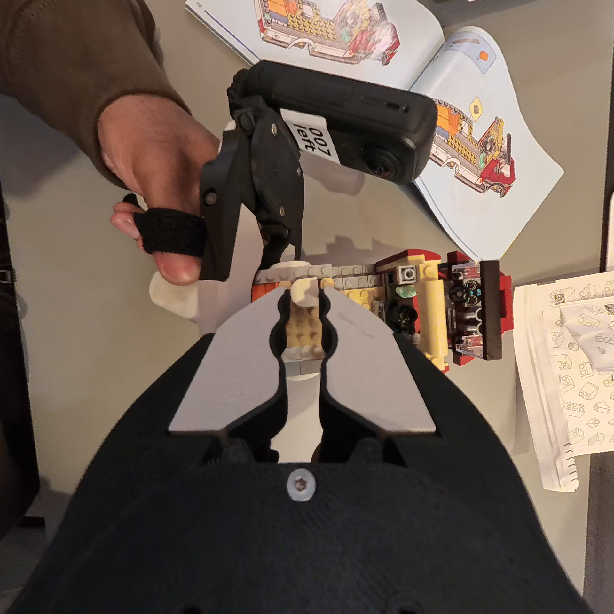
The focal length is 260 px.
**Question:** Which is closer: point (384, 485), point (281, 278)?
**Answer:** Point (384, 485)

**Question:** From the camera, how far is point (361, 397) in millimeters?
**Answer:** 71 mm

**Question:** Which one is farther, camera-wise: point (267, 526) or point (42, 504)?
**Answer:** Point (42, 504)

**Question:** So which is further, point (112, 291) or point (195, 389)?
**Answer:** Point (112, 291)

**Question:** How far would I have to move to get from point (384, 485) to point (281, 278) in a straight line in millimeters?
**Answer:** 117 mm

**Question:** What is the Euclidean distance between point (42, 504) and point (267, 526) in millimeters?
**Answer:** 331 mm

